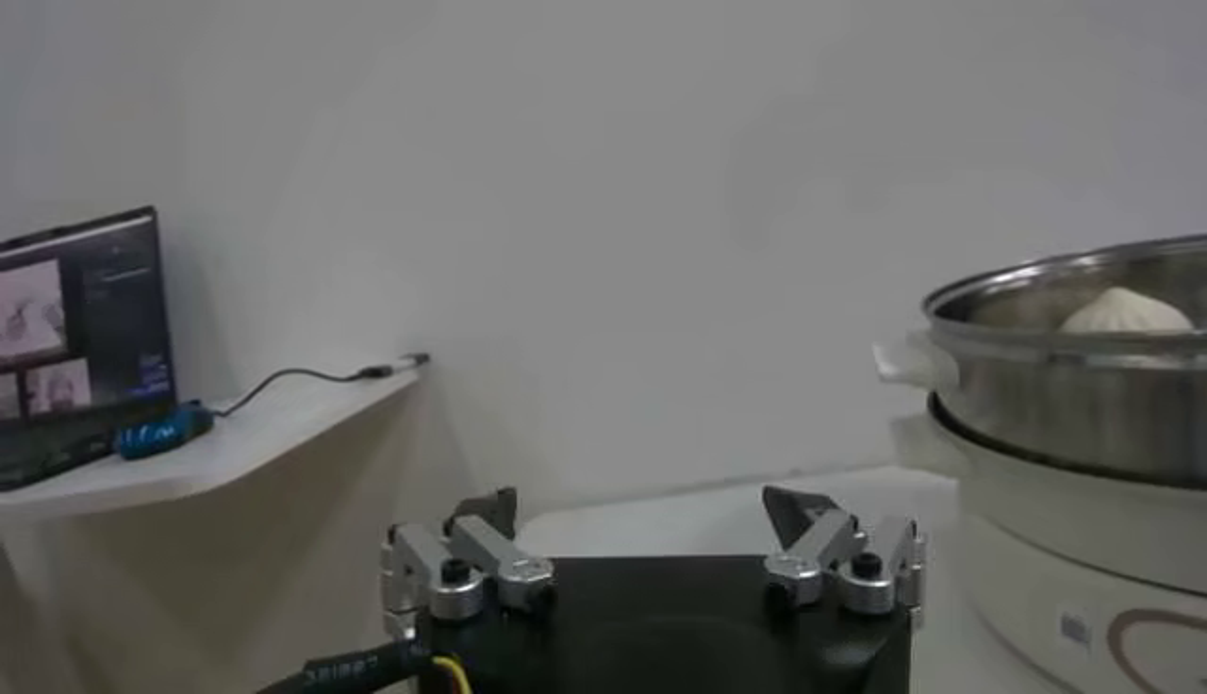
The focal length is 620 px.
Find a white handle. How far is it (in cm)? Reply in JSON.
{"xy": [915, 364], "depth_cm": 39.5}
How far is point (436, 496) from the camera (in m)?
0.794
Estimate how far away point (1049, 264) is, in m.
0.480
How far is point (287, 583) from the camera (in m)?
0.853
